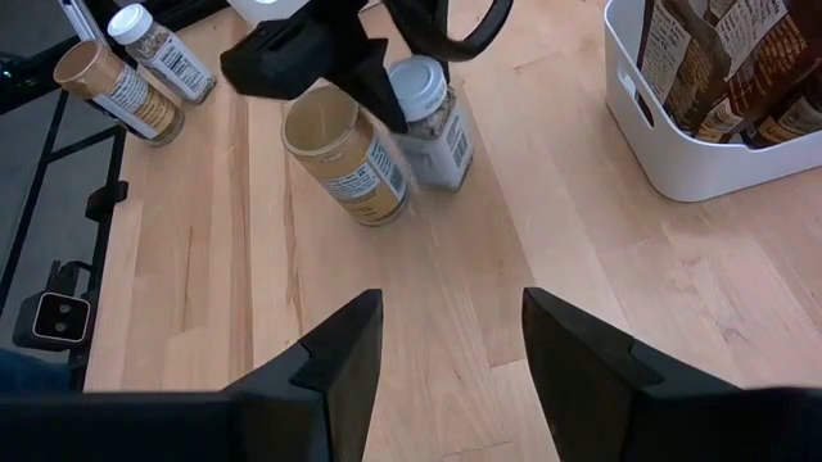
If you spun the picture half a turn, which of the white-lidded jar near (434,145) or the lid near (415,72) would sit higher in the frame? The white-lidded jar
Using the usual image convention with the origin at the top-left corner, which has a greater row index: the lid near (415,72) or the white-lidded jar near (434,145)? The white-lidded jar
